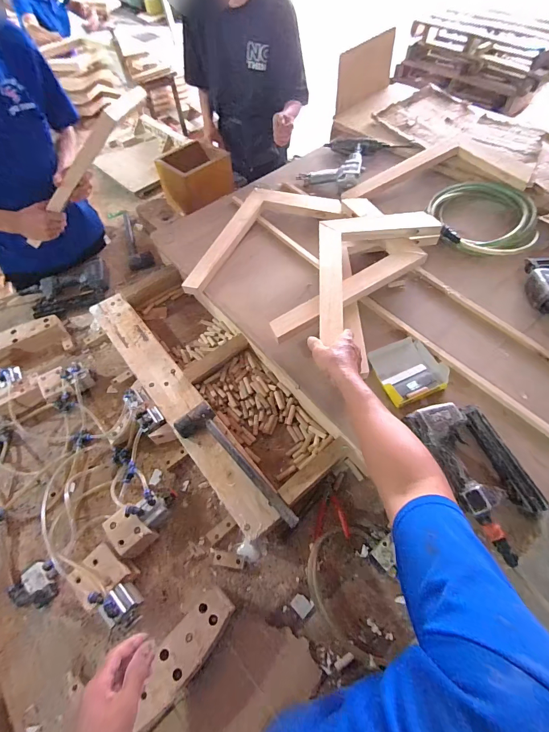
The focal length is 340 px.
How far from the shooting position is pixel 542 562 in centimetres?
131.8

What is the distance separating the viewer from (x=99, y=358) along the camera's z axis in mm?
972

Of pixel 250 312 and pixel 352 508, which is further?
pixel 250 312

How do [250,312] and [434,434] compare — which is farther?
[250,312]

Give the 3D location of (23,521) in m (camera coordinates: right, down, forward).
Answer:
(-0.549, 0.341, 0.737)

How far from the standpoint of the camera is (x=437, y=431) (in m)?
0.62

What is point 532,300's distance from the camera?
2.744 ft

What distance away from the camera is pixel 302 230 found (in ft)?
3.19

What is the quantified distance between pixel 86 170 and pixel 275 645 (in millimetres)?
1166

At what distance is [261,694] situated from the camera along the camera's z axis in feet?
1.89

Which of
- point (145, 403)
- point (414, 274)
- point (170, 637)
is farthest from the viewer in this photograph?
point (414, 274)

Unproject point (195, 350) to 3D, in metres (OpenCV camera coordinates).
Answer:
(-0.223, -0.044, 0.951)

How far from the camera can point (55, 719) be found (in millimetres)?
566

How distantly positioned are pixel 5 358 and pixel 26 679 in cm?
74.1

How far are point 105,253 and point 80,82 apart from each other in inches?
43.95

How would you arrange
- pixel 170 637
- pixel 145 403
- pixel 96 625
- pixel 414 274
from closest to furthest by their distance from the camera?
pixel 170 637 < pixel 96 625 < pixel 145 403 < pixel 414 274

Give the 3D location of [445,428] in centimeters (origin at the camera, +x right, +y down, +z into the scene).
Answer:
(31.5, 11.6, 61.9)

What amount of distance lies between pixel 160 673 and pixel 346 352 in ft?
2.03

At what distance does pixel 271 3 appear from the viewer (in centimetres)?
109.3

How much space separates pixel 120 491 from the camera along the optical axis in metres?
0.70

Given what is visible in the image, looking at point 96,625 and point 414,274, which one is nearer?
point 96,625

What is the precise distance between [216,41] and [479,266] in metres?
1.19

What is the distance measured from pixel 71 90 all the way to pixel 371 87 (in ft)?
4.59
